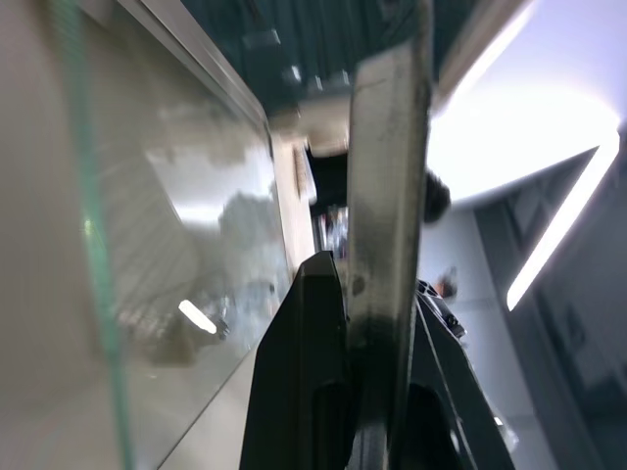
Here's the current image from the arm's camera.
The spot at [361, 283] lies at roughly 0.060 metres from the camera.
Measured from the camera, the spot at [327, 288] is 0.074 metres away.
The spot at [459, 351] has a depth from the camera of 0.066 metres.
